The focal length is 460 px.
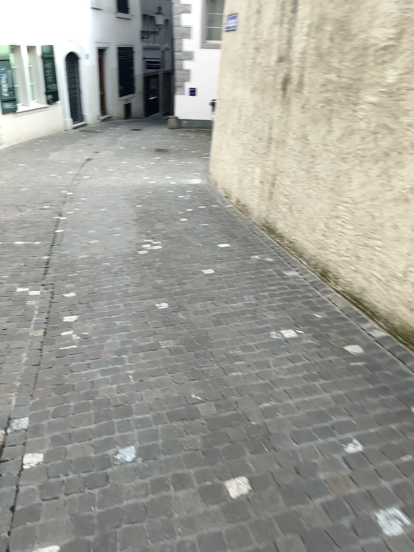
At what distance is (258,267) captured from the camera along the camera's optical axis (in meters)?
4.44

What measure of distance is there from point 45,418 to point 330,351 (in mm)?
1723

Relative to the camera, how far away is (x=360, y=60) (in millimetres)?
3379

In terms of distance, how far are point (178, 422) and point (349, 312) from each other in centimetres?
177

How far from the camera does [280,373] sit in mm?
2674

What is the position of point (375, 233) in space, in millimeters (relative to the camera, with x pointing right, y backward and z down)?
(1188, -3215, -261)

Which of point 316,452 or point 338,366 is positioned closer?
point 316,452

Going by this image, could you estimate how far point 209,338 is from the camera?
3113mm

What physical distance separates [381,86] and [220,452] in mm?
2578

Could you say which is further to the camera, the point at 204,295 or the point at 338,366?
the point at 204,295

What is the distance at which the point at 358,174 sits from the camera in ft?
11.3

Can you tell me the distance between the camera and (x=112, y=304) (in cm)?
371

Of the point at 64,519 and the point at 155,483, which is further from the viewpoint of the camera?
the point at 155,483

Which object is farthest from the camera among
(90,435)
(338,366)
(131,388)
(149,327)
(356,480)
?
(149,327)

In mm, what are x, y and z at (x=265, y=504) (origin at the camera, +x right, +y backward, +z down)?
(229, -1777, 911)

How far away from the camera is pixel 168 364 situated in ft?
9.19

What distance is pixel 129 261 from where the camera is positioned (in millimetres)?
4668

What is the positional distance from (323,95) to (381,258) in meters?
1.71

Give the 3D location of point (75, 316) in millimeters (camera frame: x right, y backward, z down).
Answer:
(-997, -3490, 358)

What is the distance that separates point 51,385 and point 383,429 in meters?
1.78

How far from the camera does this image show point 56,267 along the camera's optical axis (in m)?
4.54

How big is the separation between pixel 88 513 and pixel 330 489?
95cm

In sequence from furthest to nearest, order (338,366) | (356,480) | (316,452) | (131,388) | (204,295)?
(204,295)
(338,366)
(131,388)
(316,452)
(356,480)
